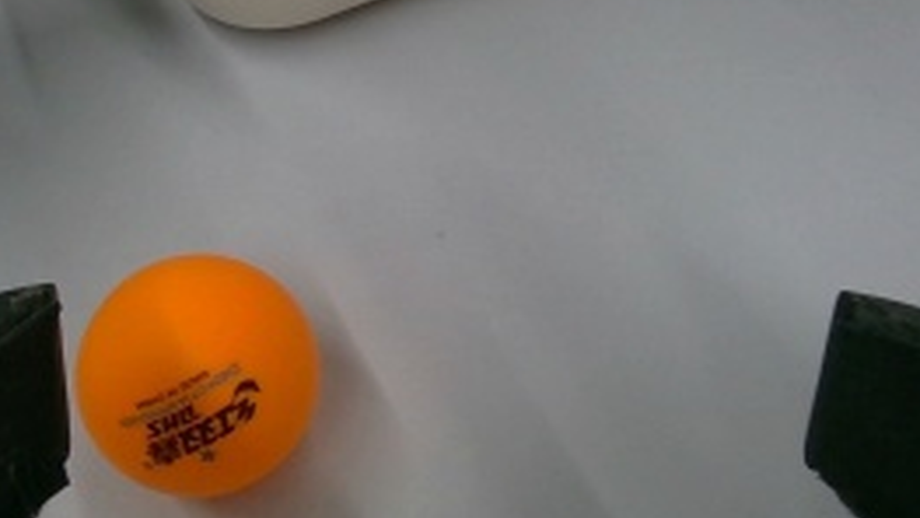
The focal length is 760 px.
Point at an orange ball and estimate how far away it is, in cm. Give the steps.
Pixel: (197, 362)
Opposite edges: (199, 257), (199, 495)
Size in pixels = 495 - 257 = 238 px
Physical size ~ 3.7 cm
Depth = focal length * physical size / size in pixels = 760 * 3.7 / 238 = 11.8 cm
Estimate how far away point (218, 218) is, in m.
0.17
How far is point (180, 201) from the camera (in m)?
0.18
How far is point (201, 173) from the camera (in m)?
0.18
